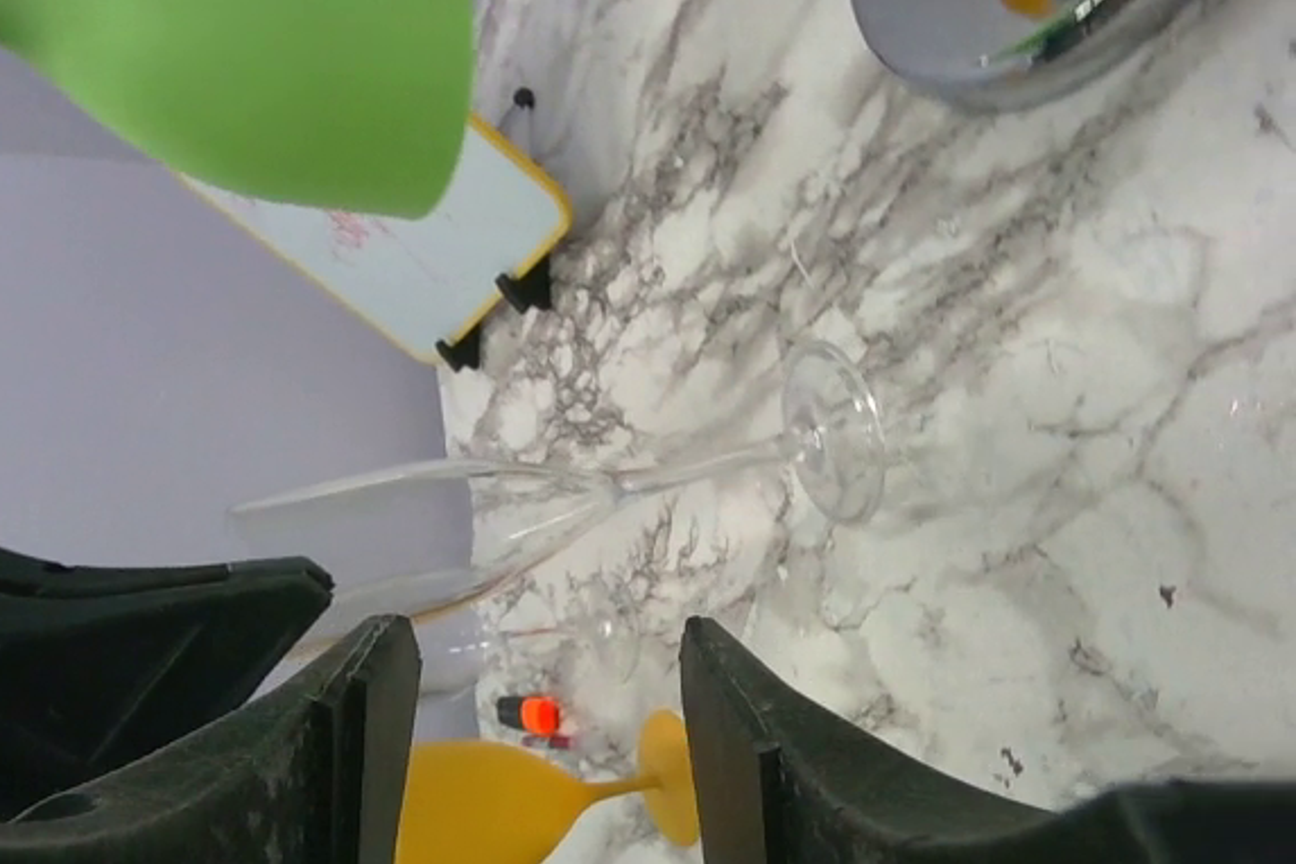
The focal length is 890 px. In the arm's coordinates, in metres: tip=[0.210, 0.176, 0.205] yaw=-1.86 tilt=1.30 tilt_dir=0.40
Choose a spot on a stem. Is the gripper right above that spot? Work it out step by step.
Stem: pixel (645, 480)
Where the gripper would land: (1251, 582)
Gap right in the picture ≈ -0.315 m
Gap up in the picture ≈ 0.035 m
Picture right, in the arm's axes = (cos(yaw), sin(yaw)) = (cos(-1.86), sin(-1.86)) = (-0.285, -0.958)
Picture up, in the arm's axes = (-sin(yaw), cos(yaw)) = (0.958, -0.285)
Move = gap right × picture right + gap up × picture up = -0.315 × (-0.285, -0.958) + 0.035 × (0.958, -0.285) = (0.123, 0.292) m
Goal = tip + move = (0.210, 0.176) + (0.123, 0.292) = (0.333, 0.468) m
Distance to move = √(0.123² + 0.292²) = 0.317 m
Lined up (within 0.02 m)? 0.317 ≥ 0.02, so no
